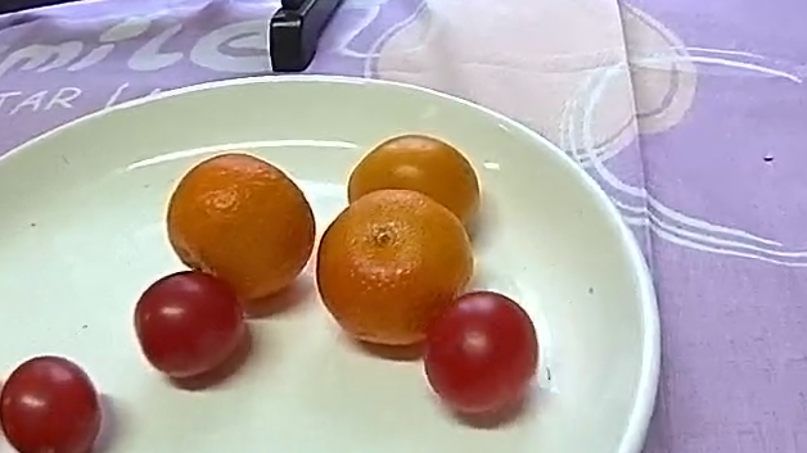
Question: Jaw opening for the red tomato at pixel (478, 343) in meters? No need to be exact. Tell me briefly.
Answer: My estimate is 0.03 meters.

Question: From this vantage point, how far off is the white plate in meters? No need to be exact. Tell me briefly.
Answer: 0.28 meters, roughly.

Question: What distance separates the red tomato at pixel (478, 343) from the camera in meters? No need to be exact. Tell me briefly.
Answer: Roughly 0.19 meters.

Question: Please compute the straight-line distance between the red tomato at pixel (478, 343) and the orange at pixel (392, 256). I need it in meters. No need to be exact. Tell me briefly.
Answer: Just about 0.04 meters.

